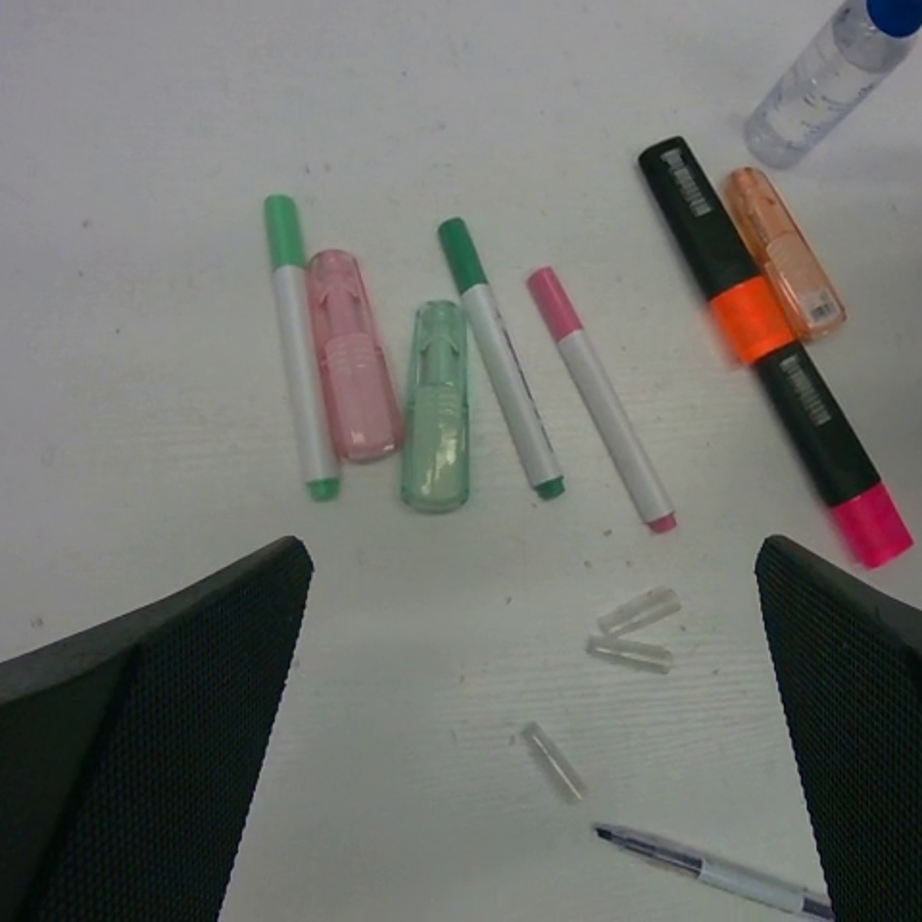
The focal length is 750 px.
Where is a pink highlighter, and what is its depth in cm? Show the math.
Pixel: (363, 412)
Edges: (331, 251), (372, 460)
Apparent size = sqrt((372 - 331)^2 + (460 - 251)^2) = 213 px
Real size ≈ 8.7 cm
Depth = focal length * real size / apparent size = 750 * 8.7 / 213 = 30.6 cm
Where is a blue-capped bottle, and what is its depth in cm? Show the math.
Pixel: (867, 37)
Edges: (813, 43), (865, 95)
Apparent size = sqrt((865 - 813)^2 + (95 - 43)^2) = 74 px
Real size ≈ 2.8 cm
Depth = focal length * real size / apparent size = 750 * 2.8 / 74 = 28.4 cm
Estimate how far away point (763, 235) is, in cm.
33.4
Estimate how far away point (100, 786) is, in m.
0.083
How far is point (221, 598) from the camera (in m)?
0.113
